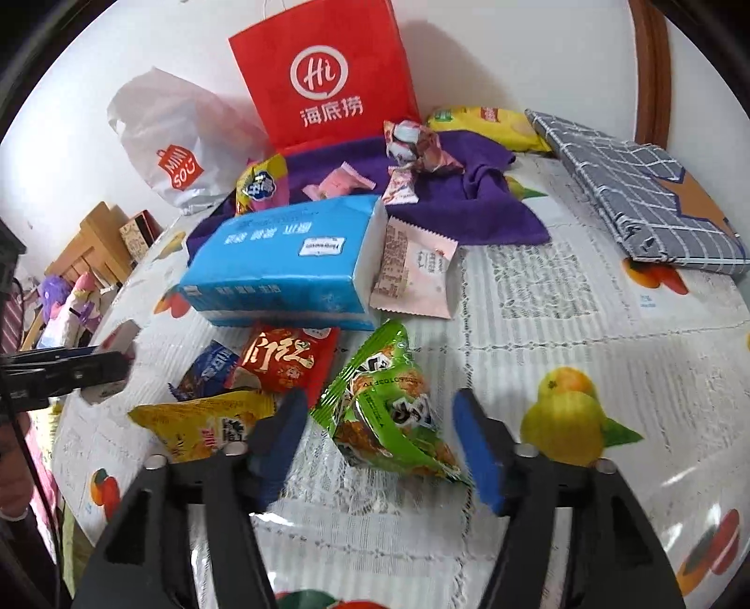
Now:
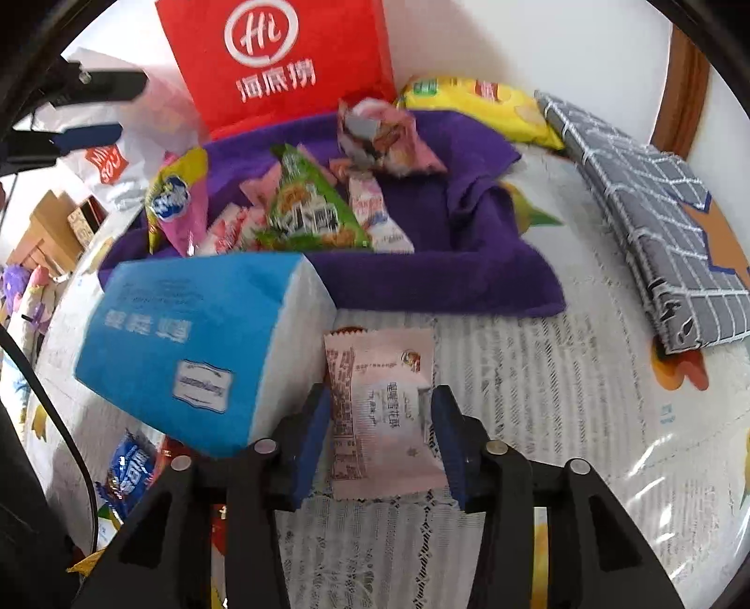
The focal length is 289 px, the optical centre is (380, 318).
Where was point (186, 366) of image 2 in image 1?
[311, 239]
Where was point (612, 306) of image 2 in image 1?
[588, 239]
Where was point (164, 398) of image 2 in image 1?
[290, 258]
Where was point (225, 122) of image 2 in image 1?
[290, 142]
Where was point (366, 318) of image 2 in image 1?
hidden
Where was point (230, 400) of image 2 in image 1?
[343, 249]
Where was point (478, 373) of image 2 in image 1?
[492, 272]
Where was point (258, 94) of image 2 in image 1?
[318, 121]
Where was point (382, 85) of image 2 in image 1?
[411, 114]
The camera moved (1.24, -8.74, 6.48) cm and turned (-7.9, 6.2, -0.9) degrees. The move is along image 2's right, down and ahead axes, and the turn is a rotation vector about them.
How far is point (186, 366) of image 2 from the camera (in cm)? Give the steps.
Same point in image 1: (311, 239)
Lens distortion: too large to triangulate
Estimated depth ~ 8.9 cm
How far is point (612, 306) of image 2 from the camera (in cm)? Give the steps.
Same point in image 1: (588, 239)
Lens distortion: too large to triangulate
Estimated depth ~ 14.2 cm
